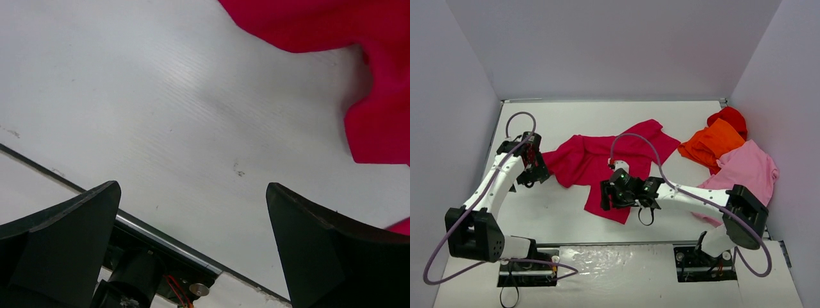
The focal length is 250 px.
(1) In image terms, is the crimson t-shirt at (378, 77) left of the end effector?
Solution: No.
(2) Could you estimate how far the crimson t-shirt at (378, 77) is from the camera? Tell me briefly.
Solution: 17.5 cm from the camera.
